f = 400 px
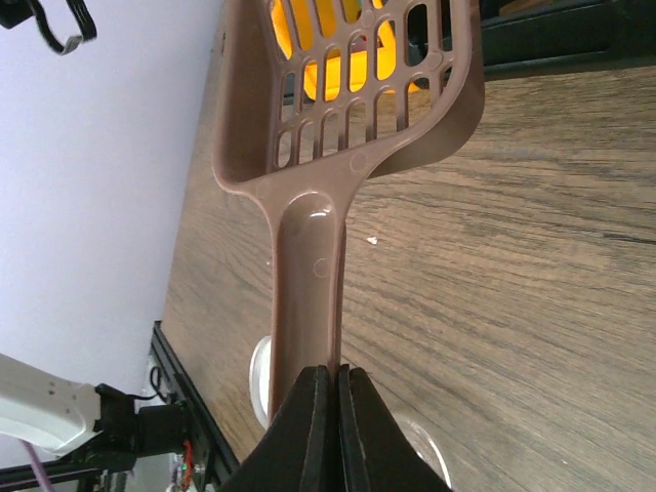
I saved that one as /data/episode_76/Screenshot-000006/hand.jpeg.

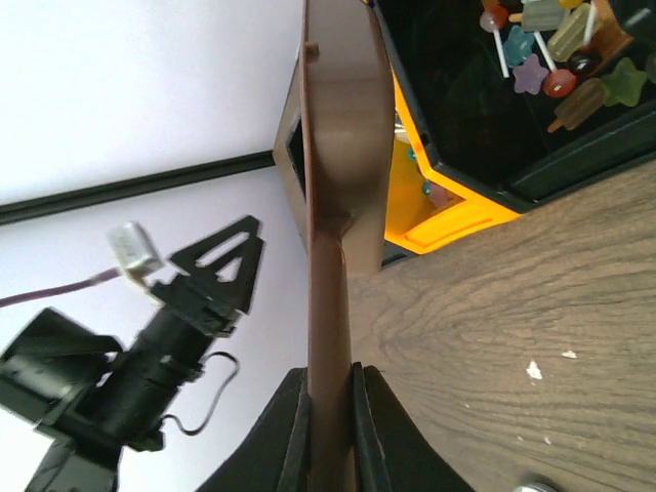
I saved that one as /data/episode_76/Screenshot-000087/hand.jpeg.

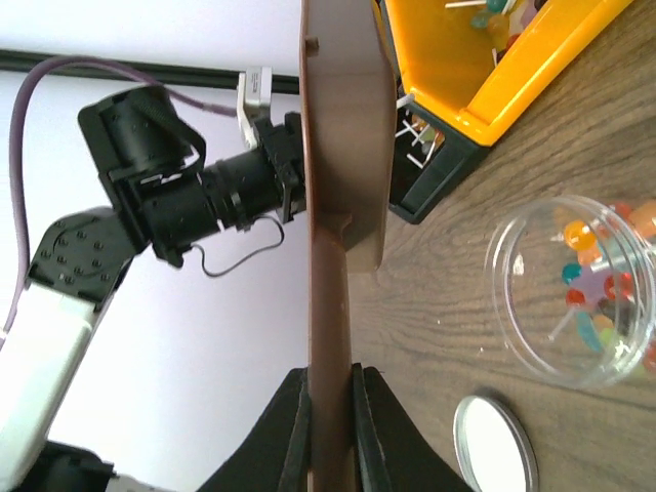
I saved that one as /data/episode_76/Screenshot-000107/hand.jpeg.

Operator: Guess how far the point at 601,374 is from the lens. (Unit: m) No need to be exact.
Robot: about 0.22 metres
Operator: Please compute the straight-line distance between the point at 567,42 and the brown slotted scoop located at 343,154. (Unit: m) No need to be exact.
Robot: about 0.17 metres
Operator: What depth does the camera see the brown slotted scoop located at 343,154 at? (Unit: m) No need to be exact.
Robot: about 0.10 metres
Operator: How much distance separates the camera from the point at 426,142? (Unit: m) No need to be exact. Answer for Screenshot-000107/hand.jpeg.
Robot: about 0.38 metres
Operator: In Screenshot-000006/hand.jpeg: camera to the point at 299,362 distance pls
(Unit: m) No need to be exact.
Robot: about 0.10 metres
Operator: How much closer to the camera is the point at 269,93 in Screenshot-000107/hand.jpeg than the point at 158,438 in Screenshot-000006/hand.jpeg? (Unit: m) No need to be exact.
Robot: 0.16 metres
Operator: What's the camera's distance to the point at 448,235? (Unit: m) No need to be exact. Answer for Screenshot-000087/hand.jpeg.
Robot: about 0.30 metres
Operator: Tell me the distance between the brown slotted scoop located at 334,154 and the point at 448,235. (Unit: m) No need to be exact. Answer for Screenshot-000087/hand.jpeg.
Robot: about 0.22 metres
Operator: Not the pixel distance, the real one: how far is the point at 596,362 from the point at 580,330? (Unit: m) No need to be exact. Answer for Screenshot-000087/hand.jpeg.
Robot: about 0.02 metres
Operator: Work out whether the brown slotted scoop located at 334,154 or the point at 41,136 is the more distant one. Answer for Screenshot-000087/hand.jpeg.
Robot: the point at 41,136
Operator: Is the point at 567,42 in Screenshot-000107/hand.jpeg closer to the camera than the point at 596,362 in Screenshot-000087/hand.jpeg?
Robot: yes
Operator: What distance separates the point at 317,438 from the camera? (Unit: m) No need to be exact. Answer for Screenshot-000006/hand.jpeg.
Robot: about 0.06 metres
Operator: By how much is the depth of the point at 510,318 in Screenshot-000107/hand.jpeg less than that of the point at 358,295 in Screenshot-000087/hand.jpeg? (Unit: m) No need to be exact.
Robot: 0.32 metres
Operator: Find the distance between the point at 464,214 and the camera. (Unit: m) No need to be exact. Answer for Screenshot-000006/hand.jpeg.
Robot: about 0.23 metres
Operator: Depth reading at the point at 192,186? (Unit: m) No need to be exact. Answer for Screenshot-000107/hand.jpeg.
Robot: about 0.32 metres
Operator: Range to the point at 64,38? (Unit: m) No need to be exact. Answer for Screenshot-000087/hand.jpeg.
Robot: about 0.44 metres
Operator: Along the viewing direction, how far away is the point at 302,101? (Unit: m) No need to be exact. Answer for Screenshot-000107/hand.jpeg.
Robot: about 0.09 metres
